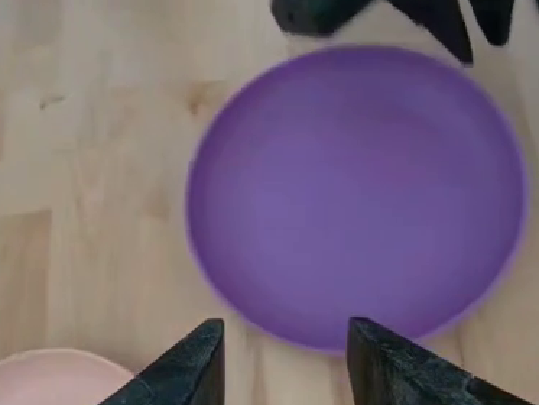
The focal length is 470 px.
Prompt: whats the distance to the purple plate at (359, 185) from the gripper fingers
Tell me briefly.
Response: The purple plate is 20.5 cm away.

